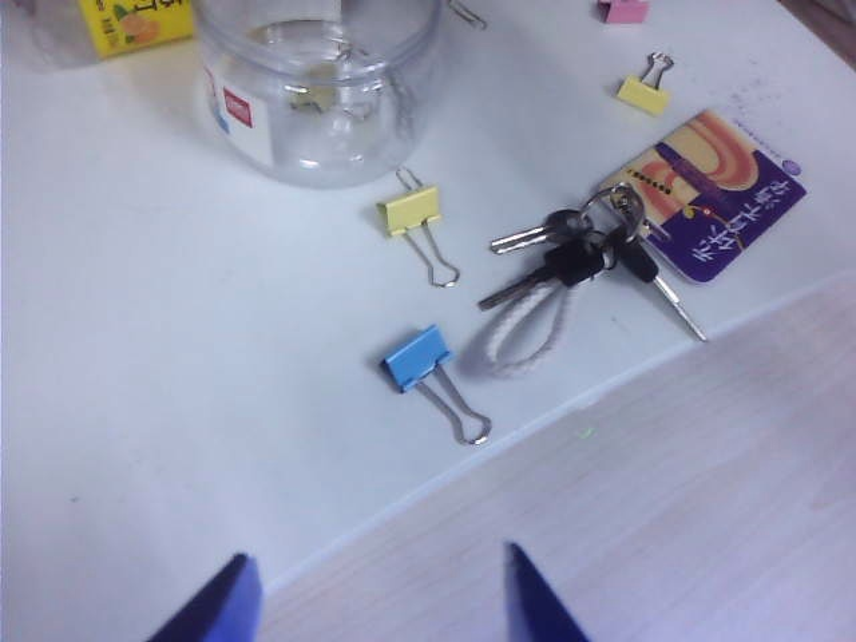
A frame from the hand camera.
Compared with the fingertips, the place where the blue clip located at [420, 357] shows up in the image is higher.
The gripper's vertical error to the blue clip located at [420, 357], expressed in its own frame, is 0.05m down.
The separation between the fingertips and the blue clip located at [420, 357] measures 0.14m.
